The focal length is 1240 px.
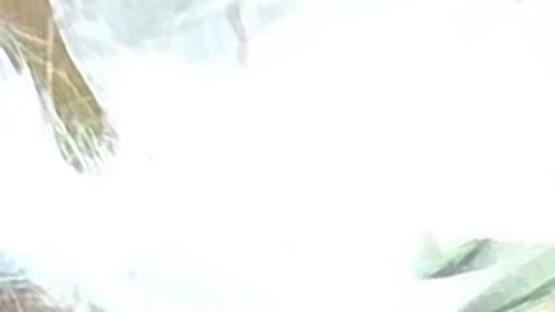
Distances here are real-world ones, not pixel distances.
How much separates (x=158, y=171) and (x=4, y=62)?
0.18 meters

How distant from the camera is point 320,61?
76.0cm

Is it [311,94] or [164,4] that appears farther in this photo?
[311,94]

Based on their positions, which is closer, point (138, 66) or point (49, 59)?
point (49, 59)

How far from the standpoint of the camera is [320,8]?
29.44 inches

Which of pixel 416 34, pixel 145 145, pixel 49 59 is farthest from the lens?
pixel 416 34

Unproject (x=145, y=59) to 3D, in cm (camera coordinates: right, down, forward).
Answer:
(-7.1, -5.2, 67.1)

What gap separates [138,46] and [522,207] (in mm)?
328

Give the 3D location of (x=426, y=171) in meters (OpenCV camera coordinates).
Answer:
(0.097, 0.011, 0.823)

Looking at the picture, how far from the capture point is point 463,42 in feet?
2.65

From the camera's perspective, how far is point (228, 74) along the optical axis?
0.72 m

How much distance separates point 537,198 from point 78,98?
16.23 inches

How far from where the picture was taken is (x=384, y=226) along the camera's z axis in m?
0.83

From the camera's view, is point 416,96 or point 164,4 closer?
point 164,4

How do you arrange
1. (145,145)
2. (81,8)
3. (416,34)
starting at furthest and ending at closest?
(416,34)
(145,145)
(81,8)

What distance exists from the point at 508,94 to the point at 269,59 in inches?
7.30

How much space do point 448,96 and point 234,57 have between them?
177 mm

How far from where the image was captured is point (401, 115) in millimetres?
810

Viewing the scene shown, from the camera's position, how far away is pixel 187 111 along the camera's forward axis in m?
0.71

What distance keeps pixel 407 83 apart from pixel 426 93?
0.02 metres

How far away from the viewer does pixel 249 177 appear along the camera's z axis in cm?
76.5

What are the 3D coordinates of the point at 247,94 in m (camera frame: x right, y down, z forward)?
(-0.018, -0.036, 0.736)

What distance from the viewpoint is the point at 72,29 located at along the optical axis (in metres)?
0.63
